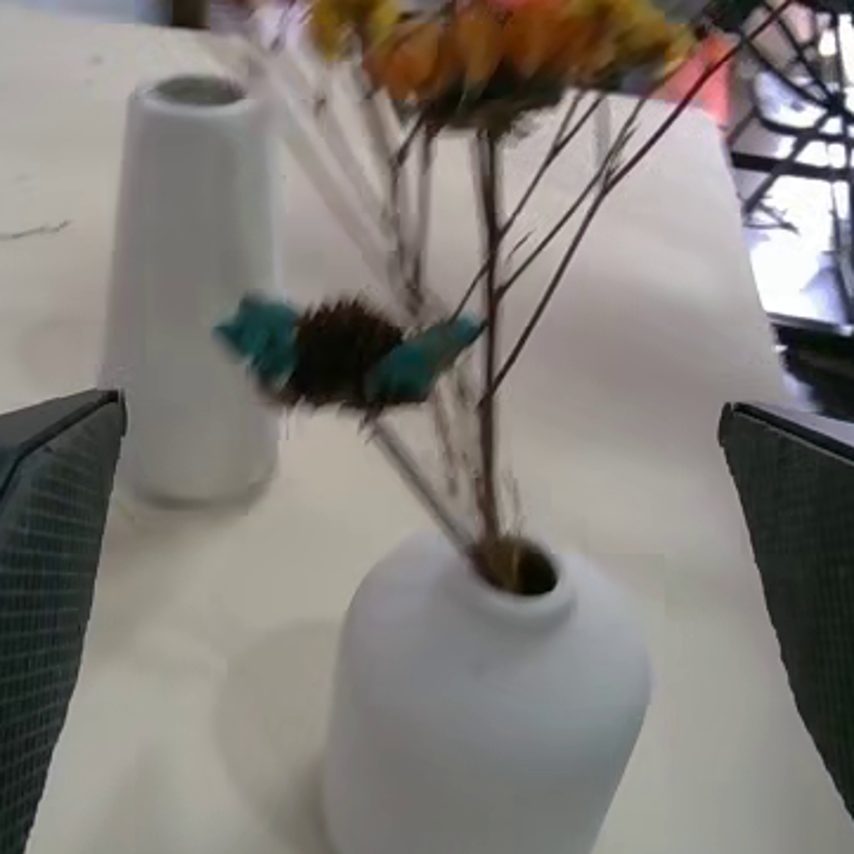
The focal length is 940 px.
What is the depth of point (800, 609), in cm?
8.6
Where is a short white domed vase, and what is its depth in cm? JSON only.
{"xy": [490, 708], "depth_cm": 19.1}
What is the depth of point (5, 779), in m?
0.070
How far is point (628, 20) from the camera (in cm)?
15.0
